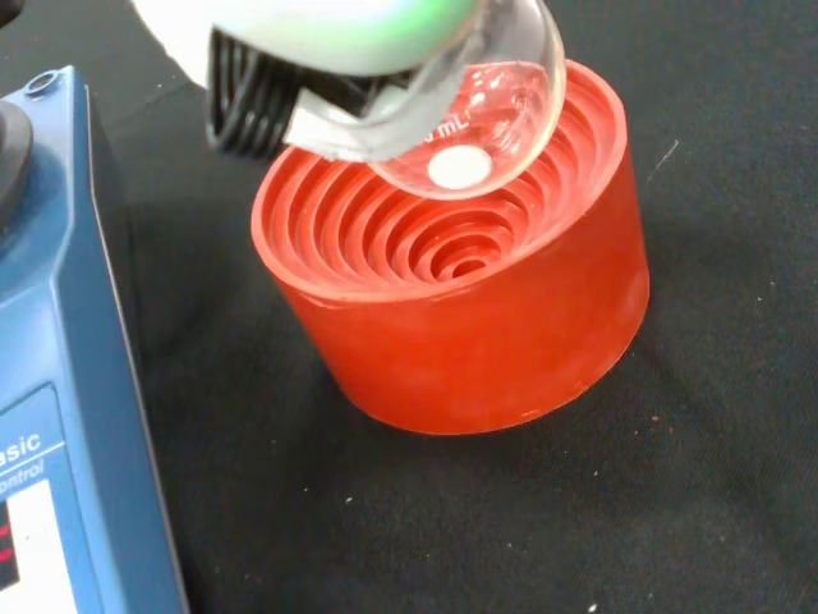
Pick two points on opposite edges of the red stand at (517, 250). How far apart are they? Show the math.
Physical size ≈ 8.5 cm
Edges: (299, 320), (640, 211)
Size in the image = √((640 - 299)² + (320 - 211)²) = 358 px
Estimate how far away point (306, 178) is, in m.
0.211
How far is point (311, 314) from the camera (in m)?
0.177
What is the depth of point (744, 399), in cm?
17.4
